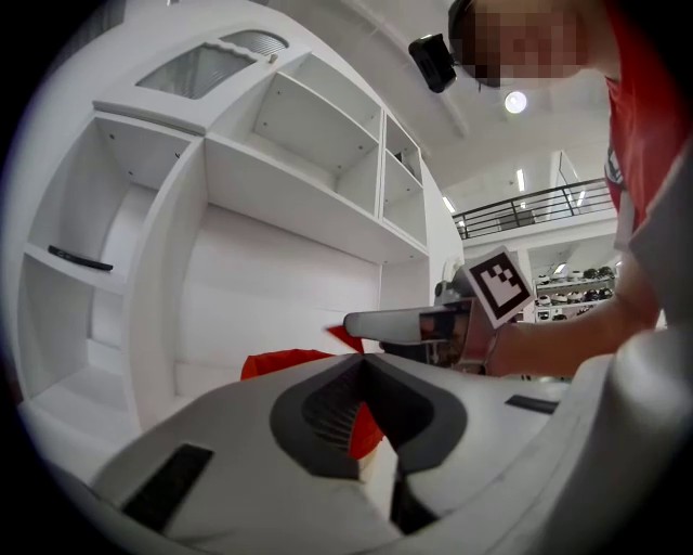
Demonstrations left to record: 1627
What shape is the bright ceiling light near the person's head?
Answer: Round
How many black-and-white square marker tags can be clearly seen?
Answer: There is one black-and-white marker tag.
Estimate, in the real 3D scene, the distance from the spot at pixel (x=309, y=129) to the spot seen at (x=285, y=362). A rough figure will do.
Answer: 0.63 m
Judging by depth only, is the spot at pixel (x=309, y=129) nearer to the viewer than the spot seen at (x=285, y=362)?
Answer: Nope
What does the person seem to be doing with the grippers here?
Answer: Handling red fabric
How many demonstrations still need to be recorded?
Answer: There are 1627 demonstrations left to record.
